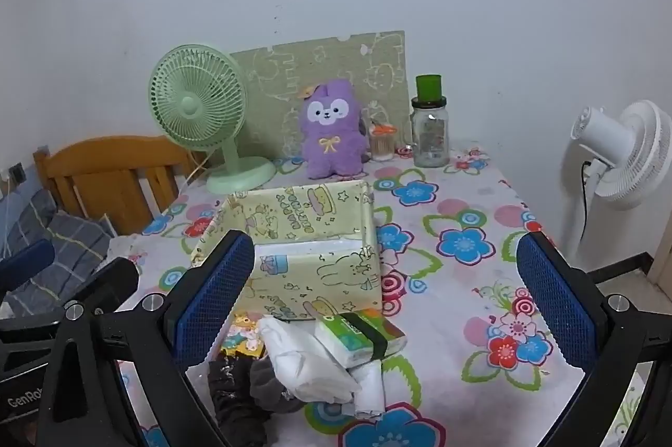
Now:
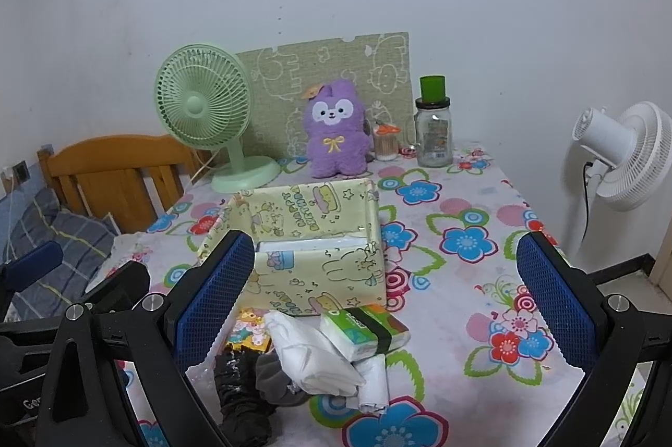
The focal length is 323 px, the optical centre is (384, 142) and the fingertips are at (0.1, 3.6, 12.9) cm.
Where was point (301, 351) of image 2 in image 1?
[295, 358]
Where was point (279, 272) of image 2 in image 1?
[273, 276]
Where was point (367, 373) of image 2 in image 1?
[363, 379]
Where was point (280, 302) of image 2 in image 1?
[274, 307]
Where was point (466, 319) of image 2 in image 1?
[463, 323]
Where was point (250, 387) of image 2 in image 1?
[245, 393]
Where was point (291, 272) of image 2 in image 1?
[285, 276]
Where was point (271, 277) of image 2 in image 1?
[264, 281]
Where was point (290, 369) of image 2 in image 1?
[284, 376]
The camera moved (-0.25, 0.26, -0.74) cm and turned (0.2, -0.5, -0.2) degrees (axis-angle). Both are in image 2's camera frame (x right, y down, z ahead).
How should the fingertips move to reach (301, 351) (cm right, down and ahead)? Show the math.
In image 1: (295, 358)
Lens distortion: too large to triangulate
Estimated depth ~ 19.4 cm
Right of the camera ~ -6.0 cm
Down from the camera ~ 15.2 cm
From the fingertips = (right, down, depth) - fingertips = (-6.0, 15.2, 19.4) - (0.1, 3.6, 12.9) = (-6.1, 11.6, 6.5) cm
Between the fingers? no
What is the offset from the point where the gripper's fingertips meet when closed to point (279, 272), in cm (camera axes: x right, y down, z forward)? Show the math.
In image 1: (273, 276)
Lens distortion: too large to triangulate
Estimated depth ~ 29.0 cm
Right of the camera ~ -10.4 cm
Down from the camera ~ 12.9 cm
From the fingertips = (right, down, depth) - fingertips = (-10.4, 12.9, 29.0) - (0.1, 3.6, 12.9) = (-10.5, 9.3, 16.1) cm
Between the fingers? no
